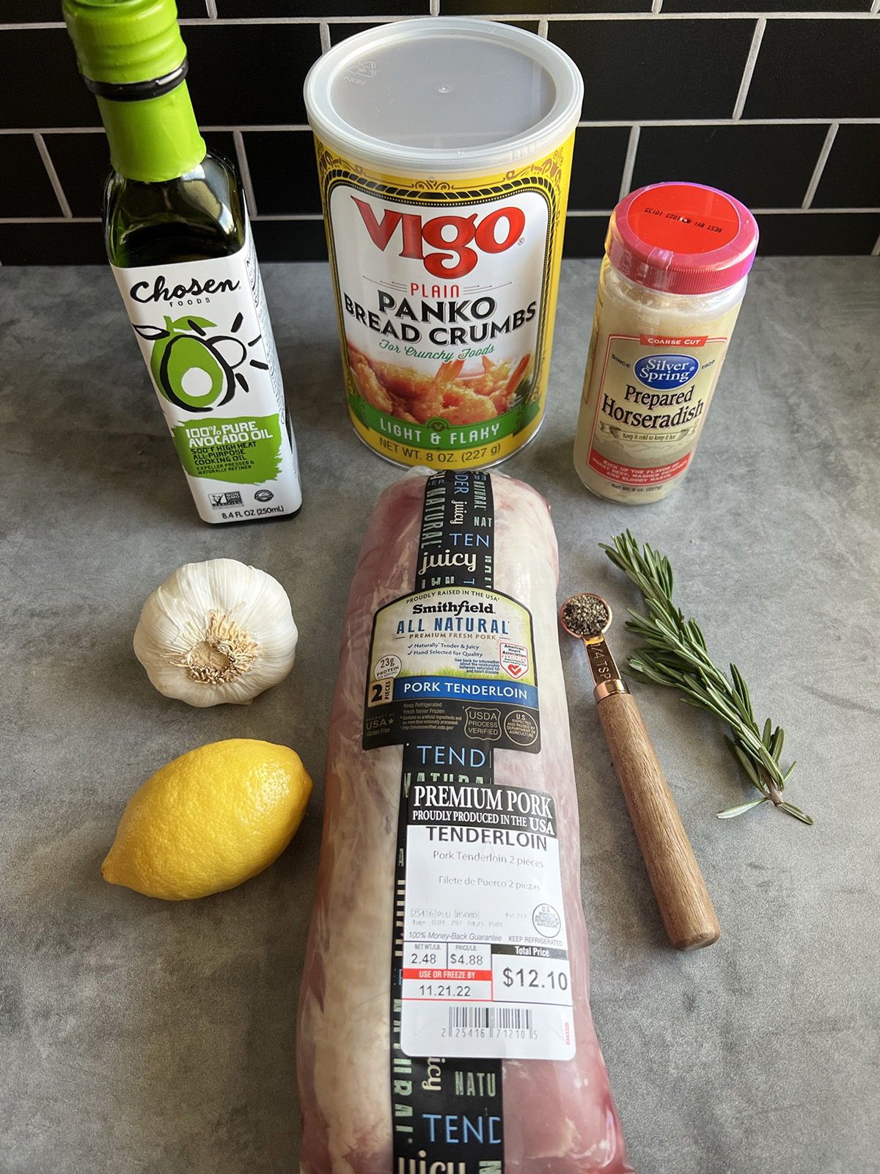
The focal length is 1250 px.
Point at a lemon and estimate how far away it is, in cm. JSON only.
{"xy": [209, 821], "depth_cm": 40.4}
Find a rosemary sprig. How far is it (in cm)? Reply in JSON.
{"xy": [698, 674], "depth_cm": 46.9}
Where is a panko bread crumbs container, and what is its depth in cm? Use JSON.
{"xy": [446, 228], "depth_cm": 44.5}
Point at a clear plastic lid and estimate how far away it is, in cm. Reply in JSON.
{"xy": [444, 97], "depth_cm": 46.4}
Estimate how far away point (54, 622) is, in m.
0.49
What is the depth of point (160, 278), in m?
0.43
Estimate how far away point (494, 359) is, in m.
0.49
